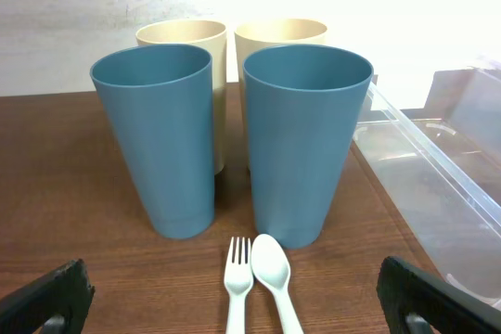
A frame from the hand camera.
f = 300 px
Along the direction of approach, how far does the container located at x=415, y=138 lie ahead of the tips in cm? Roughly is fine. Approx. 16 cm.
Relative to the TCP, is the container located at x=415, y=138 off to the right? yes
How far in front of the tool tip does the white fork sit along the approach axis, ignoring sideways offset in cm? Roughly is fine. Around 13 cm forward.
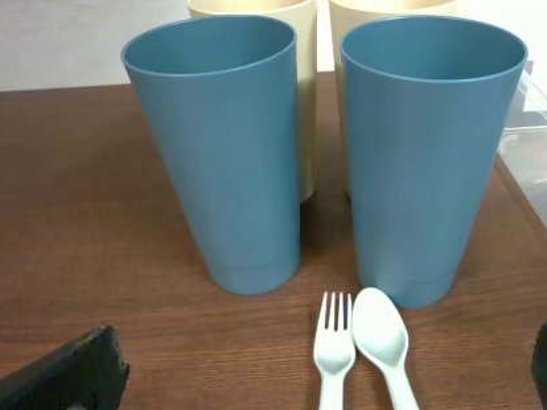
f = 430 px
Along the direction of approach, how far does the white fork lie ahead of the tips in cm? Roughly is fine. Approx. 13 cm.
